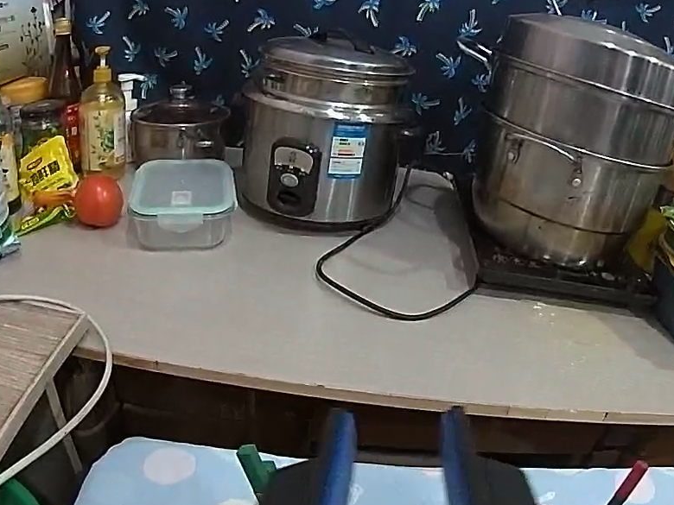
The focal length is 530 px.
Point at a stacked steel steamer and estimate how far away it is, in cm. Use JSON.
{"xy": [577, 139], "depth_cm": 61.0}
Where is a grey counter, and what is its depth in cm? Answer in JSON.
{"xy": [266, 329], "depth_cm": 56.4}
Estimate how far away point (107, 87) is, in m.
0.747
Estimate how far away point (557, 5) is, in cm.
84.2
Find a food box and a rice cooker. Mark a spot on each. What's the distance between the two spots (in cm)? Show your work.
Food box: pixel (180, 204), depth ≈ 64.0 cm
Rice cooker: pixel (322, 139), depth ≈ 68.3 cm
Difference across the image ≈ 20.2 cm
Depth difference = 68.3 - 64.0 = 4.3 cm
Total distance = √(difference across the image² + depth difference²) = √(20.2² + 4.3²) = 20.7 cm
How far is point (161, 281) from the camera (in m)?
0.599
